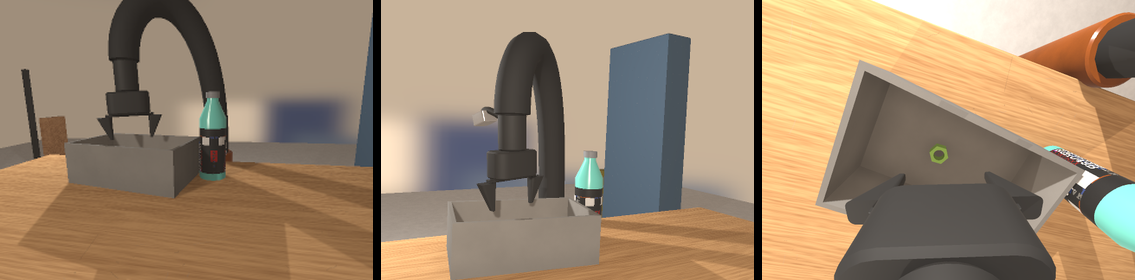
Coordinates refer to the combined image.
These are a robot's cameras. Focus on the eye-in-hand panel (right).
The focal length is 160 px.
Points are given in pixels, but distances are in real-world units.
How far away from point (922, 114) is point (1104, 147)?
31.5 centimetres

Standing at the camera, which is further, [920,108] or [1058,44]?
[1058,44]

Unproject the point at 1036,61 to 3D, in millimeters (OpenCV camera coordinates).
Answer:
(175, -154, 316)

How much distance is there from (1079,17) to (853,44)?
47.76 inches

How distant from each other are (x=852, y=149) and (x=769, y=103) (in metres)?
0.15

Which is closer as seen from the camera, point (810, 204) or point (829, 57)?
point (829, 57)

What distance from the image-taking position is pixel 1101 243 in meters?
0.34

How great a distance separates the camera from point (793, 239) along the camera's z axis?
288 millimetres

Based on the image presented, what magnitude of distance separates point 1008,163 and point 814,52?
318mm

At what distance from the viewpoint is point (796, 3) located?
19.0 centimetres

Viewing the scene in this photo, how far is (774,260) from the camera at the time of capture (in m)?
0.30

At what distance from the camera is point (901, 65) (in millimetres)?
217

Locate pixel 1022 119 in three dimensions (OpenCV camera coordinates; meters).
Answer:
(0.117, -0.032, 0.250)

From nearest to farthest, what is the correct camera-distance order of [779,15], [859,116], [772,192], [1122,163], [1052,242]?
[859,116]
[779,15]
[772,192]
[1122,163]
[1052,242]

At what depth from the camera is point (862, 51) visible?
0.21 m

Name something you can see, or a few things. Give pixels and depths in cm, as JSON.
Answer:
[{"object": "nut", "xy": [936, 158], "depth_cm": 24.9}, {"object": "bottle", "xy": [1103, 198], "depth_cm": 16.0}, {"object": "bin", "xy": [906, 137], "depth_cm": 24.3}]

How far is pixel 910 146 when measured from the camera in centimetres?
24.8

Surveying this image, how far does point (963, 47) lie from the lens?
0.21m
